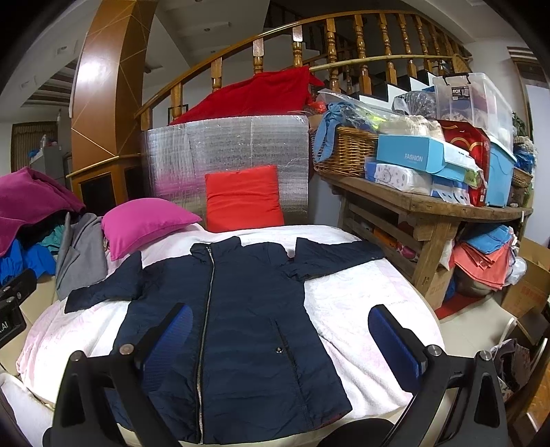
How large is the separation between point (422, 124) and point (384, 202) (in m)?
0.349

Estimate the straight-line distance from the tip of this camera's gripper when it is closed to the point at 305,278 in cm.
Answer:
46.1

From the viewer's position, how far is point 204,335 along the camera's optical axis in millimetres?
402

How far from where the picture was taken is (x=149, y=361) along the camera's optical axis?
0.063 m

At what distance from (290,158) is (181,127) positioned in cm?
66.9

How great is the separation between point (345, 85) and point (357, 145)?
2788 mm

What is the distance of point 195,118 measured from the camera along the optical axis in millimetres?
1000

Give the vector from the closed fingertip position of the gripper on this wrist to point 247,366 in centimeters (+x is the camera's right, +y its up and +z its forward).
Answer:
(-5.6, -18.4, 19.8)

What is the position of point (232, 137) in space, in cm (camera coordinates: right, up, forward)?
(-26.1, 59.6, 108.1)

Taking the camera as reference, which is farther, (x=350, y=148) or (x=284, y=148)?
(x=284, y=148)

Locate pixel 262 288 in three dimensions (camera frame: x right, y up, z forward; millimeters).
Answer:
(-39, -121, 537)

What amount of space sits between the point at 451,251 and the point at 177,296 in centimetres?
110.1

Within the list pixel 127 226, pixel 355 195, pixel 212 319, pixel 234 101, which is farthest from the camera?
pixel 355 195

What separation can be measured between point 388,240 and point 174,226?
3.534ft

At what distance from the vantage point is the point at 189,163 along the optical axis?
110.3cm

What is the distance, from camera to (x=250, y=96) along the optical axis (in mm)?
1004

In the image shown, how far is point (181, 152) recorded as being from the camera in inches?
41.81

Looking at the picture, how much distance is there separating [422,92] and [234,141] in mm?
1165

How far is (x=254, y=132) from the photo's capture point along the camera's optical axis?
3.560 ft

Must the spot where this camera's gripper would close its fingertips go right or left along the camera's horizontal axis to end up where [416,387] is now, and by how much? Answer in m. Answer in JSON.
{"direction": "right", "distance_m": 0.053}

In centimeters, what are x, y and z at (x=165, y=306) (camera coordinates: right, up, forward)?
(-29.5, -17.0, 48.1)

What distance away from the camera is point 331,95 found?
722 millimetres

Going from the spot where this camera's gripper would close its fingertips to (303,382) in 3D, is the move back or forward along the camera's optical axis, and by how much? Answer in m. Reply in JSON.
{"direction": "forward", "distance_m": 0.170}

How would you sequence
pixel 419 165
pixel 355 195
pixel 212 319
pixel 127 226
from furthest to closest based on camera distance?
1. pixel 355 195
2. pixel 127 226
3. pixel 419 165
4. pixel 212 319

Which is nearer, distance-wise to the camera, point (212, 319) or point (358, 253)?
point (212, 319)

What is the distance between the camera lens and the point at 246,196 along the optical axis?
1093mm

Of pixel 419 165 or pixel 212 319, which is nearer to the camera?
pixel 212 319
